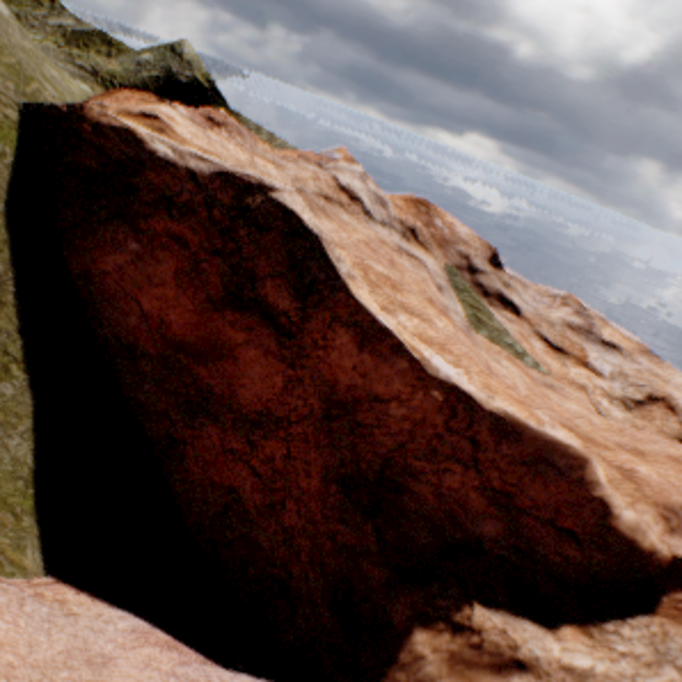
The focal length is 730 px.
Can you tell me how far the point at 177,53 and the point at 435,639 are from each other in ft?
122

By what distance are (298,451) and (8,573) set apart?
327 inches

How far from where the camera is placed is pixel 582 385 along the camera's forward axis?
36822 millimetres

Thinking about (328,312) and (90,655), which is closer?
(90,655)

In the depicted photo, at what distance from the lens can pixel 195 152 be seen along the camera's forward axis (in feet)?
77.8

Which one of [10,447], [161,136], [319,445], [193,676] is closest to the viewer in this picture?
[193,676]

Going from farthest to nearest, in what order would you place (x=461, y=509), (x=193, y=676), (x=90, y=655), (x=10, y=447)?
1. (x=461, y=509)
2. (x=10, y=447)
3. (x=193, y=676)
4. (x=90, y=655)

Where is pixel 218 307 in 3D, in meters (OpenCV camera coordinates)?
(-3.78, -0.97, 21.77)

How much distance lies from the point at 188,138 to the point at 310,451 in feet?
41.2

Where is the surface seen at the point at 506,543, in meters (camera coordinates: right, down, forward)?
(4.80, 6.15, 22.76)

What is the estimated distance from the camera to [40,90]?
2514 cm

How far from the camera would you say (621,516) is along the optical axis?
78.7ft

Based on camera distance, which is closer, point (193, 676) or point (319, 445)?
point (193, 676)

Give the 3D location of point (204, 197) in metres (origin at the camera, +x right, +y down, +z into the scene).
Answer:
(-4.30, -4.35, 22.48)

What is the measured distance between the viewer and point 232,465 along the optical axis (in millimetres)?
20859

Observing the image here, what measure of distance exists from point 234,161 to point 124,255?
7.65m

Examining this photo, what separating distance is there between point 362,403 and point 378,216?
15.0 meters

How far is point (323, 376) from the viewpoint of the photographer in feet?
69.0

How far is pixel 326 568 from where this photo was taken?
19642 millimetres

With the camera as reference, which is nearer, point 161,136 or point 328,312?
point 328,312

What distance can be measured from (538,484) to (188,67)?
33084 millimetres

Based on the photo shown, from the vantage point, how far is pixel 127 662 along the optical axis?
1500cm

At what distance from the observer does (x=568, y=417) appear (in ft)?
101
